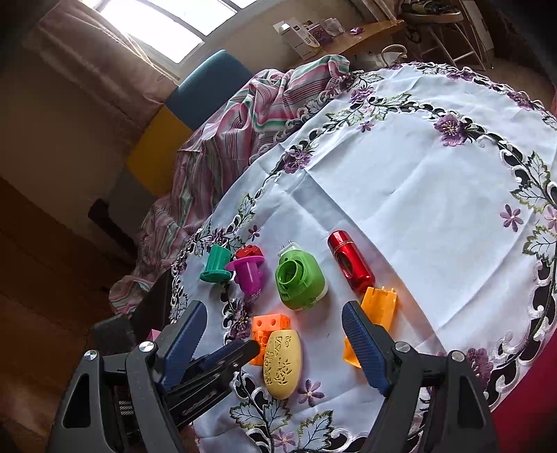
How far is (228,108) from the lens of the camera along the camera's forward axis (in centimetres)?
54.3

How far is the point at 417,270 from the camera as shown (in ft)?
0.524

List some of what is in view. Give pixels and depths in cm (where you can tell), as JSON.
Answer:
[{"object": "white tablecloth", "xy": [400, 194], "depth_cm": 20.7}, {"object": "wooden desk", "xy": [358, 38]}, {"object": "pale curtain", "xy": [87, 45]}, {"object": "window", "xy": [167, 24]}, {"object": "chair", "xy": [208, 87], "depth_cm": 72.4}, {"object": "yellow panel", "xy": [156, 149], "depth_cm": 84.6}]

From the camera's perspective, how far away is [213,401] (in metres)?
0.124

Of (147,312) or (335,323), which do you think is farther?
(147,312)

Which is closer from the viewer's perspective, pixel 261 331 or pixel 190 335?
pixel 190 335

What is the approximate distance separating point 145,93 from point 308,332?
3.646 ft

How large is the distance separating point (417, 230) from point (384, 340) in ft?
0.487

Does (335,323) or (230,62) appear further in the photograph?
(230,62)

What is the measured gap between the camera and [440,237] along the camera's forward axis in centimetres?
15.6

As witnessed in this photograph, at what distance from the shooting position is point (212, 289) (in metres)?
0.373

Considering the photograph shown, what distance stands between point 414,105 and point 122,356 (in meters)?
0.433

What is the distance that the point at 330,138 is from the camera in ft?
1.121

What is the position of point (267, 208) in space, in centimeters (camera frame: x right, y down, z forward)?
(-1.1, -5.9, 36.1)

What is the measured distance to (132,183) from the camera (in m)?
0.925

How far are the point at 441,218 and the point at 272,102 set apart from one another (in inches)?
19.16

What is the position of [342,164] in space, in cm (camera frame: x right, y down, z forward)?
(10.2, -11.6, 29.0)

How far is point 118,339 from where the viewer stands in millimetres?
116
